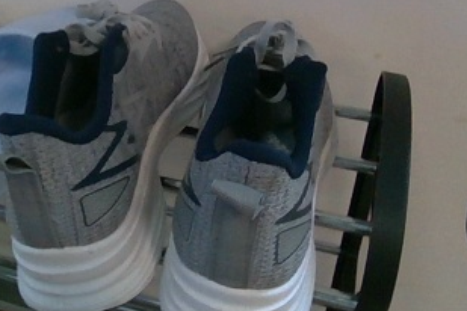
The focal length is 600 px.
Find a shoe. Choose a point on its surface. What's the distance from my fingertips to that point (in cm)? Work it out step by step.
Where the fingertips would meet: at (217, 200), depth ≈ 10.0 cm
Shoe: at (238, 274), depth ≈ 28.1 cm
Forward = object depth − fingertip depth = 28.1 − 10.0 = 18.1 cm
Right of the fingertips ≈ 2.4 cm
Down from the fingertips ≈ 7.5 cm
Distance = √(forward² + right² + down²) = √(18.1² + 2.4² + 7.5²) = 19.7 cm
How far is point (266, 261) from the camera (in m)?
0.277
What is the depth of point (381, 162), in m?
0.352
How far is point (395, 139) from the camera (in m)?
0.369
